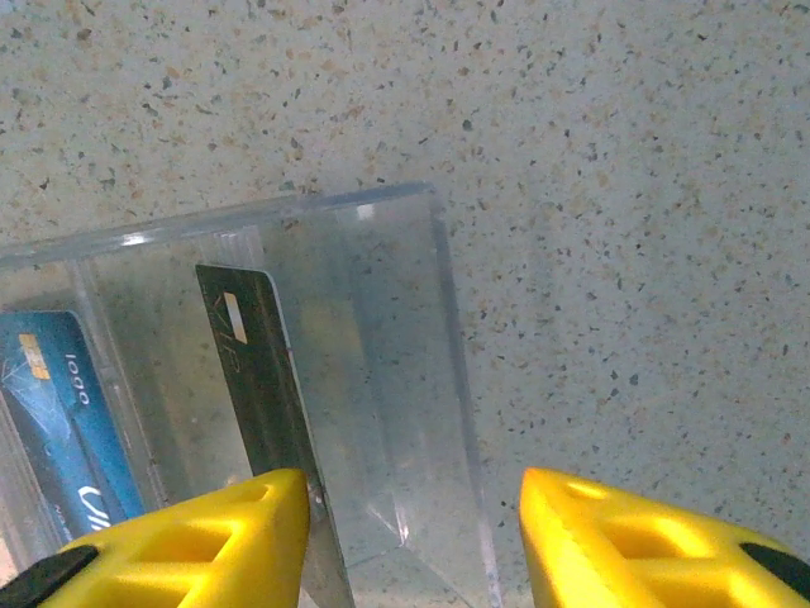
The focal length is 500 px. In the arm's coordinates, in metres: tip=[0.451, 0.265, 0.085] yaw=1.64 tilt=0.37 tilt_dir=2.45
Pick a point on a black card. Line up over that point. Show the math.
Black card: at (260, 380)
Where the gripper would land: (357, 377)
Error right in the picture ≈ -0.028 m
Error up in the picture ≈ 0.017 m
Picture right, in the arm's axes = (cos(yaw), sin(yaw)) = (cos(1.64), sin(1.64)) = (-0.069, 0.998)
Picture up, in the arm's axes = (-sin(yaw), cos(yaw)) = (-0.998, -0.069)
Move = error right × picture right + error up × picture up = -0.028 × (-0.069, 0.998) + 0.017 × (-0.998, -0.069) = (-0.015, -0.029) m
Goal = tip + move = (0.451, 0.265) + (-0.015, -0.029) = (0.436, 0.236) m
Distance to move = √((-0.015)² + (-0.029)²) = 0.033 m
Lined up before the move (within 0.02 m)? 0.033 ≥ 0.02, so no
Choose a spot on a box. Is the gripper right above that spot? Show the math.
Box: at (317, 203)
Where the gripper would land: (357, 377)
Error right in the picture ≈ -0.010 m
Error up in the picture ≈ 0.055 m
Picture right, in the arm's axes = (cos(yaw), sin(yaw)) = (cos(1.64), sin(1.64)) = (-0.069, 0.998)
Picture up, in the arm's axes = (-sin(yaw), cos(yaw)) = (-0.998, -0.069)
Move = error right × picture right + error up × picture up = -0.010 × (-0.069, 0.998) + 0.055 × (-0.998, -0.069) = (-0.054, -0.014) m
Goal = tip + move = (0.451, 0.265) + (-0.054, -0.014) = (0.397, 0.251) m
Distance to move = √((-0.054)² + (-0.014)²) = 0.056 m
Lined up (within 0.02 m)? 0.056 ≥ 0.02, so no
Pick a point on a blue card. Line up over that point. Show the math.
Blue card: at (70, 405)
Where the gripper would land: (357, 377)
Error right in the picture ≈ -0.069 m
Error up in the picture ≈ 0.011 m, after correcting for the viewing angle (in raw pixels, the point is below the landing spot)
Picture right, in the arm's axes = (cos(yaw), sin(yaw)) = (cos(1.64), sin(1.64)) = (-0.069, 0.998)
Picture up, in the arm's axes = (-sin(yaw), cos(yaw)) = (-0.998, -0.069)
Move = error right × picture right + error up × picture up = -0.069 × (-0.069, 0.998) + 0.011 × (-0.998, -0.069) = (-0.006, -0.070) m
Goal = tip + move = (0.451, 0.265) + (-0.006, -0.070) = (0.445, 0.195) m
Distance to move = √((-0.006)² + (-0.070)²) = 0.070 m
Lined up before the move (within 0.02 m)? 0.070 ≥ 0.02, so no
